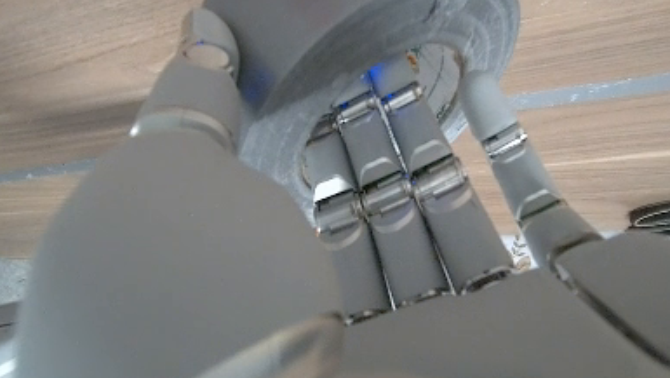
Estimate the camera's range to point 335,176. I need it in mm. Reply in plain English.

Point 335,176 is at a depth of 120 mm.

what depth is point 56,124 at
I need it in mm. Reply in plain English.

Point 56,124 has a depth from the camera of 397 mm.

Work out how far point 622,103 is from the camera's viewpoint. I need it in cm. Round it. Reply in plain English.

Point 622,103 has a depth from the camera of 31 cm.

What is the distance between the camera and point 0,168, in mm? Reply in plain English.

Point 0,168 has a depth from the camera of 481 mm.

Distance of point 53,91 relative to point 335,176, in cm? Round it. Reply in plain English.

Measured point to point, point 335,176 and point 53,91 are 35 cm apart.

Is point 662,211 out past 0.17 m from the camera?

Yep.

